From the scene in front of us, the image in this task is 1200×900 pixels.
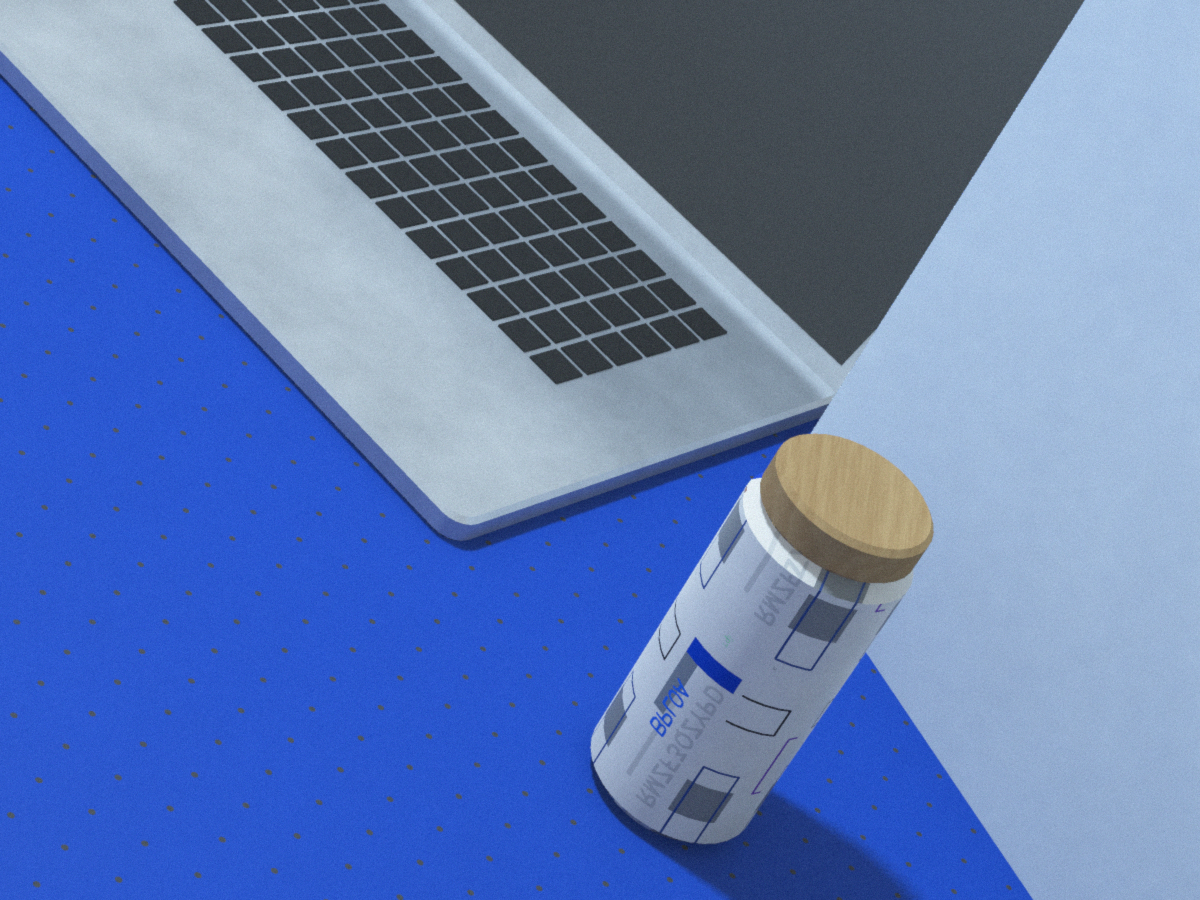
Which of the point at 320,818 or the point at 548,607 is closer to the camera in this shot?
the point at 320,818

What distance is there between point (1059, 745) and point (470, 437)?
241mm

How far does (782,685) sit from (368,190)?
13.35 inches

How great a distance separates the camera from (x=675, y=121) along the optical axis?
1287 millimetres

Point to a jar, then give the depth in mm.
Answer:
(761,638), 944 mm

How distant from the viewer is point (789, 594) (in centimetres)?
93.3

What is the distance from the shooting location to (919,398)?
3.638 ft

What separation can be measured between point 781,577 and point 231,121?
37.3cm

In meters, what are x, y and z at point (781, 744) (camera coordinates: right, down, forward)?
(0.059, 0.096, 0.973)

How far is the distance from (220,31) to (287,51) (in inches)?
1.17

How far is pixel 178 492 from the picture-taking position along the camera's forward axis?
40.36 inches

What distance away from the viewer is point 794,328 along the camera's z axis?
1252 millimetres

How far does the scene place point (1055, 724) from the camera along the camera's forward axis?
1.054 metres

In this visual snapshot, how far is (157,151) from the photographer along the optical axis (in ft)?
3.788

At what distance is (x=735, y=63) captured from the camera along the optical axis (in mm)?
1283

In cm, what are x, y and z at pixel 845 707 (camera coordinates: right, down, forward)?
(9.0, 9.5, 110.0)

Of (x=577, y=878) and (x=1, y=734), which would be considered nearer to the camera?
(x=1, y=734)

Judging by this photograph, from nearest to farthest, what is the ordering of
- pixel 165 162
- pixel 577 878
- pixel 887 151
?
pixel 577 878
pixel 165 162
pixel 887 151
